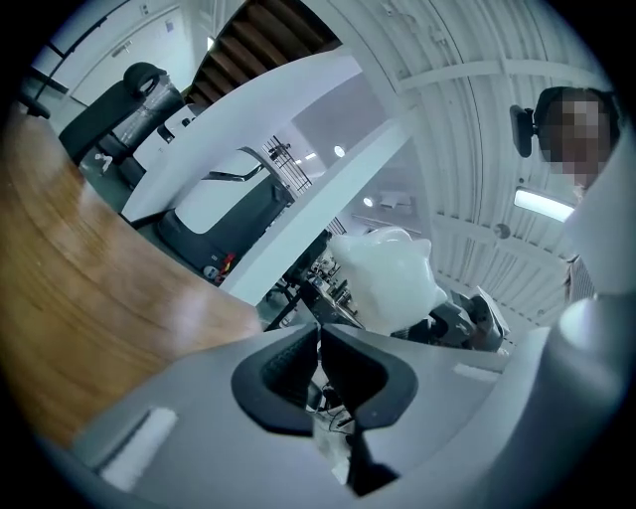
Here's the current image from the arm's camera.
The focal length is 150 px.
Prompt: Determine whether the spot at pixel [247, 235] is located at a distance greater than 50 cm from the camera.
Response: yes

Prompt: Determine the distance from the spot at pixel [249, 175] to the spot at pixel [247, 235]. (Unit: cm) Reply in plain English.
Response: The distance of the spot at pixel [249, 175] from the spot at pixel [247, 235] is about 47.5 cm.

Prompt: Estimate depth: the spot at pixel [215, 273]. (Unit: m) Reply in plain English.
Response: The z-distance from the camera to the spot at pixel [215, 273] is 1.079 m.

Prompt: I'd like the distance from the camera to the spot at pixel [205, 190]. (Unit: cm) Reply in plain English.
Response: The estimated depth of the spot at pixel [205, 190] from the camera is 92.3 cm.

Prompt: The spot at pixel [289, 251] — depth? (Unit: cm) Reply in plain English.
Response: The range from the camera to the spot at pixel [289, 251] is 92.0 cm.

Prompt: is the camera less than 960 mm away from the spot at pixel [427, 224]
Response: no

